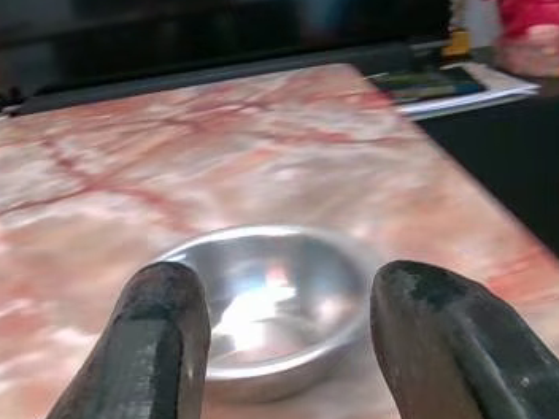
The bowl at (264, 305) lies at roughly 13.3 inches from the camera.
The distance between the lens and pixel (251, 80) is 34.1 inches.
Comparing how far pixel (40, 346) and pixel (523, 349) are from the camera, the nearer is pixel (523, 349).
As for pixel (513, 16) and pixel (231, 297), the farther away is pixel (513, 16).
